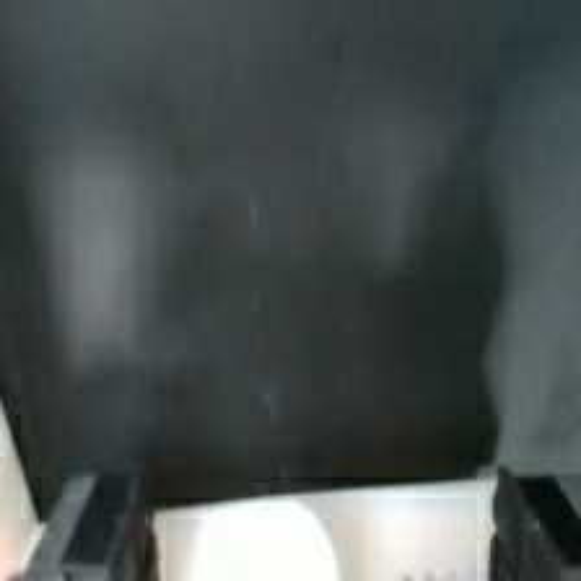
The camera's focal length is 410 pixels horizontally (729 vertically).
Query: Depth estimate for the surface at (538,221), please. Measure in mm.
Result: 92 mm
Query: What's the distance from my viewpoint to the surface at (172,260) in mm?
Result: 87 mm
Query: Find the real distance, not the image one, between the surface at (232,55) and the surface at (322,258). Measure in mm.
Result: 31 mm
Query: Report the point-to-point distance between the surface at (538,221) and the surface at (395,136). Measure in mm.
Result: 37 mm
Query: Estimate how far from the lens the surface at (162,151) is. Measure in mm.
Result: 79 mm
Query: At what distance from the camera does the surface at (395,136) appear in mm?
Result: 82 mm
